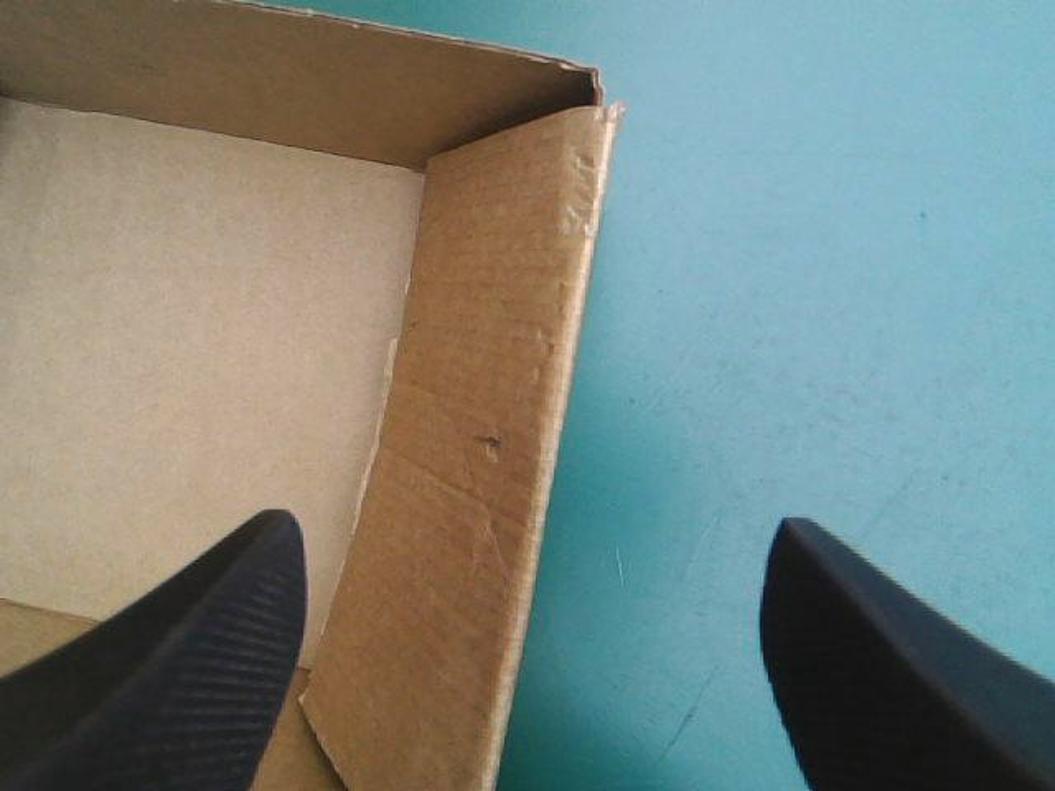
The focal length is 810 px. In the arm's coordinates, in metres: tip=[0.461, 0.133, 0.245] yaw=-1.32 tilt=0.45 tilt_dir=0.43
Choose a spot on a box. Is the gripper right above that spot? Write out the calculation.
Box: pixel (299, 234)
Spot straight below the gripper: (549, 530)
Offset right in the image ≈ -0.094 m
Offset up in the image ≈ 0.085 m
Image right, in the arm's axes = (cos(yaw), sin(yaw)) = (cos(-1.32), sin(-1.32)) = (0.248, -0.969)
Image up, in the arm's axes = (-sin(yaw), cos(yaw)) = (0.969, 0.248)
Move = offset right × image right + offset up × image up = -0.094 × (0.248, -0.969) + 0.085 × (0.969, 0.248) = (0.059, 0.112) m
New position = tip + move = (0.461, 0.133) + (0.059, 0.112) = (0.520, 0.245) m
Length of the move = √(0.059² + 0.112²) = 0.127 m
Lined up (within 0.02 m)? 0.127 ≥ 0.02, so no
